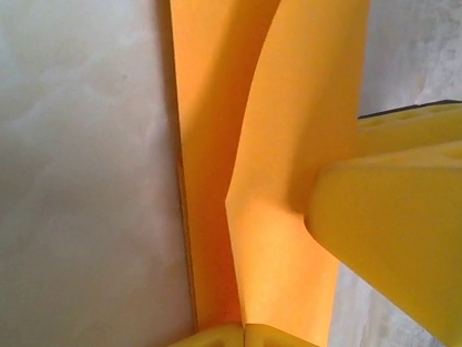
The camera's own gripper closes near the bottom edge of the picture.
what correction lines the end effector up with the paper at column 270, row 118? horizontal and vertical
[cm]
0.5 centimetres right / 4.5 centimetres up.
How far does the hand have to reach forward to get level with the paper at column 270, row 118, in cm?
1.9 centimetres.
